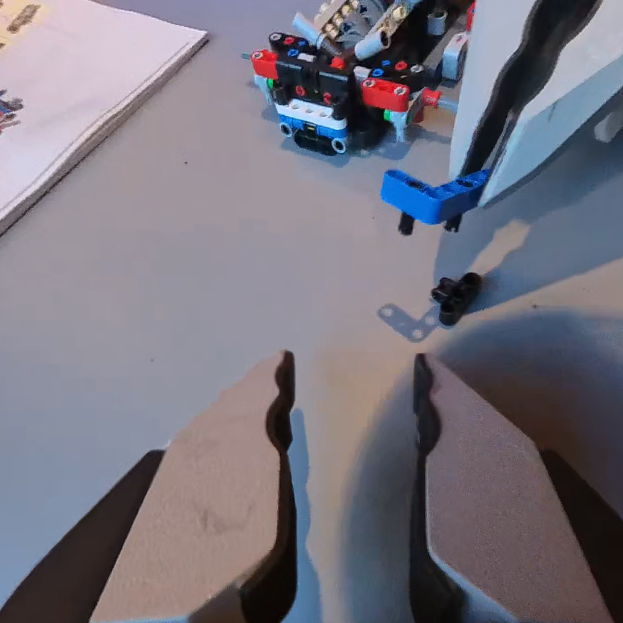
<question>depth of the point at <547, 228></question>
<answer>The depth of the point at <547, 228> is 8.0 in.</answer>
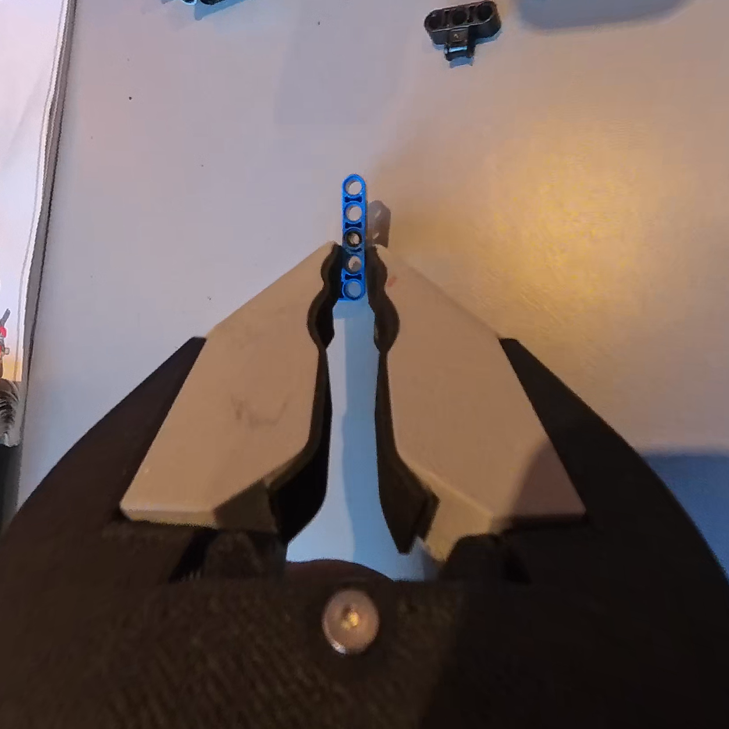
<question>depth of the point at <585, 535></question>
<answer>The depth of the point at <585, 535> is 2.6 in.</answer>
